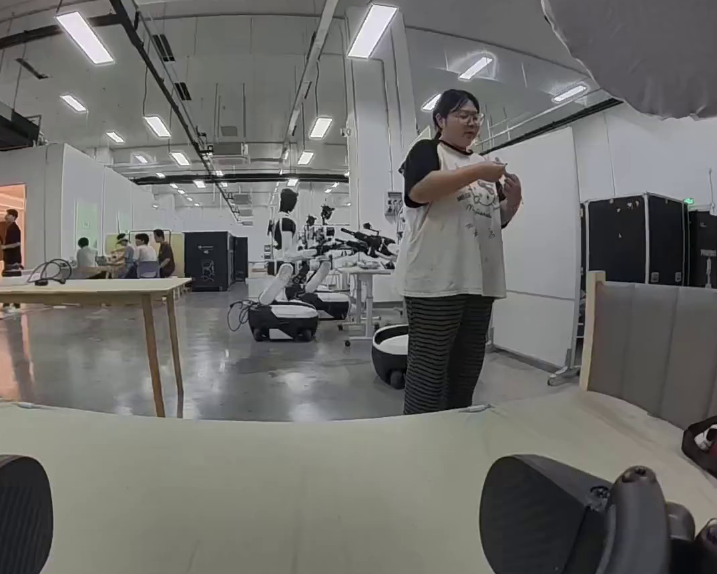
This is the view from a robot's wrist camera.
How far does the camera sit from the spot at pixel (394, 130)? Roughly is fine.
Approx. 5.8 meters
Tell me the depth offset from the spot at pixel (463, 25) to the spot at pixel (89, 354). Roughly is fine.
Approx. -3.0 meters
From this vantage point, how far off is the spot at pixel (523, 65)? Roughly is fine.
Approx. 6.8 meters
